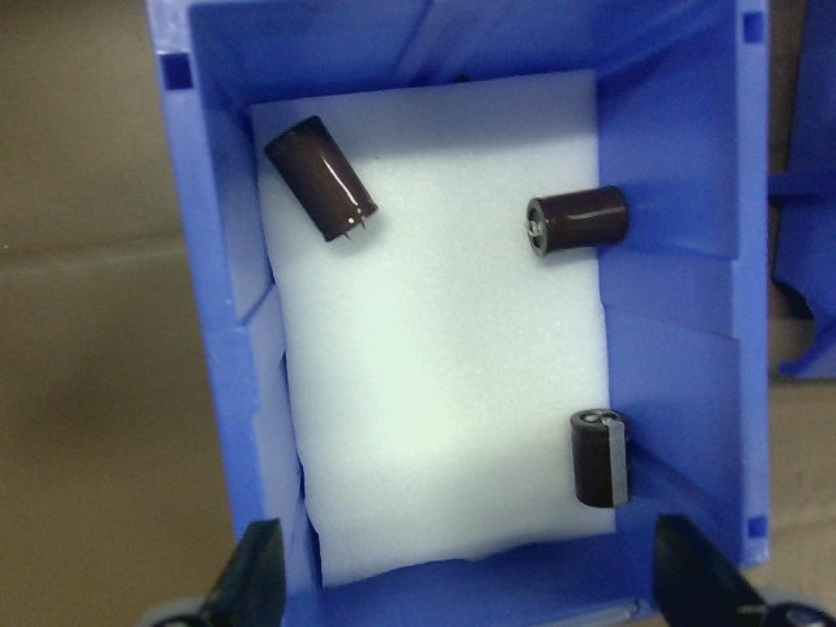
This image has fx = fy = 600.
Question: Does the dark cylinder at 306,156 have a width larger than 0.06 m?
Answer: No

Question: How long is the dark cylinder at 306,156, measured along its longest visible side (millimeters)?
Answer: About 53 mm

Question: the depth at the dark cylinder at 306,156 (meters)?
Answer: About 0.278 m

